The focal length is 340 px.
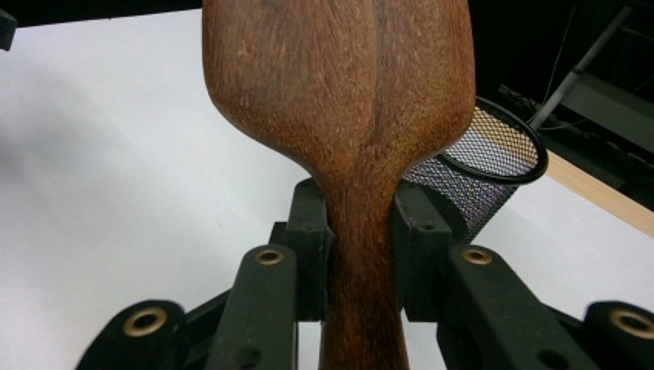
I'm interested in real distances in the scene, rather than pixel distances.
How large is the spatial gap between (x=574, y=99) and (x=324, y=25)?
170.5cm

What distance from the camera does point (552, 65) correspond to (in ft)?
4.950

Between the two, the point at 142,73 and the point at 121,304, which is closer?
the point at 121,304

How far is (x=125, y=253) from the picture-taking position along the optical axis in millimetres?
209

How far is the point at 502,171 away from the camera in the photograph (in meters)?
0.223

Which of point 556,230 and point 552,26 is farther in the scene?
point 552,26

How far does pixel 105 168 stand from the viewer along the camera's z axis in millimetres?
251

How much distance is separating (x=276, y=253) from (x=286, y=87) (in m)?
0.036

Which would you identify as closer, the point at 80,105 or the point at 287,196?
the point at 287,196

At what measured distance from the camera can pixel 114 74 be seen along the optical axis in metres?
0.332

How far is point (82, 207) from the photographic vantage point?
0.741 ft

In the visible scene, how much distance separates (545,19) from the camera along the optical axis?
141.1cm

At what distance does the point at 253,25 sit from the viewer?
0.073 metres

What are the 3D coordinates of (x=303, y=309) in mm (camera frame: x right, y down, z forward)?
(-5, 26, 71)

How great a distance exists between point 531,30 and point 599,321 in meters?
1.778

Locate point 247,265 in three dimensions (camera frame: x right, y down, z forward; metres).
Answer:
(-0.015, 0.016, 0.065)

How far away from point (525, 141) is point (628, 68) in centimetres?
159.9
